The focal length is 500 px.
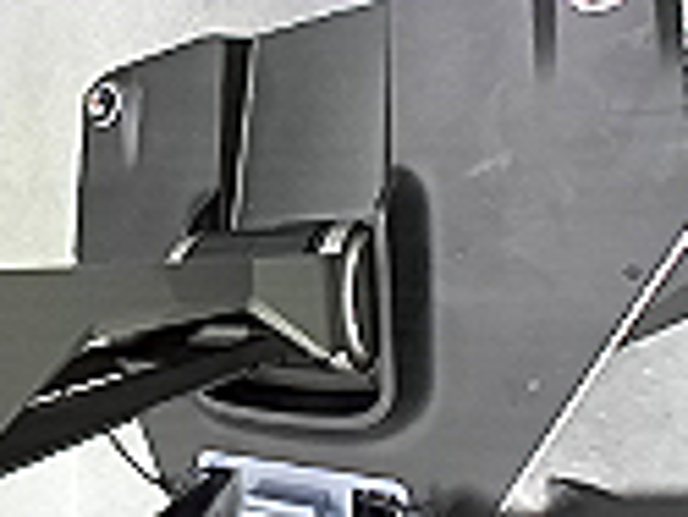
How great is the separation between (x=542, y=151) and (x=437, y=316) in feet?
0.502

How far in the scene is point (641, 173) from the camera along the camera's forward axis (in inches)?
14.46

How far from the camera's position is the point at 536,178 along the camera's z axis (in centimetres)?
39.3

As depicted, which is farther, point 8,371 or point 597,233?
point 597,233

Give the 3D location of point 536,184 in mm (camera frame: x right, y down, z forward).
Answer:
(149, -58, 392)

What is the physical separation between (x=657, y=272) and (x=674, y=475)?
40.2 cm

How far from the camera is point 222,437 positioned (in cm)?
49.8

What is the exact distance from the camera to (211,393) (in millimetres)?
486

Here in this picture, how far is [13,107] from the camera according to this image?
1082mm

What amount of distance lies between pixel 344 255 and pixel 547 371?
17.4 cm

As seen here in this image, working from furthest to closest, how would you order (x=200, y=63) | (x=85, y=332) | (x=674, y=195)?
(x=200, y=63), (x=674, y=195), (x=85, y=332)

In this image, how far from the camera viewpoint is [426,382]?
1.326ft

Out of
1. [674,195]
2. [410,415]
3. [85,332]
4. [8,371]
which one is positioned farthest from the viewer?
[410,415]

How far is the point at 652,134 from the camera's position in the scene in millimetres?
368

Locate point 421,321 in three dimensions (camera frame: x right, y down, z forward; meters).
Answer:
(0.062, 0.052, 0.409)

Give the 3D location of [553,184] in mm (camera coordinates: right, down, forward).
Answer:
(160, -57, 388)

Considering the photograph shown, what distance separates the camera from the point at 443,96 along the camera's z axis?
42.8cm

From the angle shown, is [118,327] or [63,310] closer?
[63,310]

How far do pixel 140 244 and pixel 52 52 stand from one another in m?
0.723

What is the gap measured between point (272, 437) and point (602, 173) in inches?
14.15

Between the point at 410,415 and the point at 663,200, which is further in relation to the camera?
the point at 410,415

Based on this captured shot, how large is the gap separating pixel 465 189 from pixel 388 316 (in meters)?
0.122

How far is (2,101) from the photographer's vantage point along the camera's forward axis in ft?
3.593
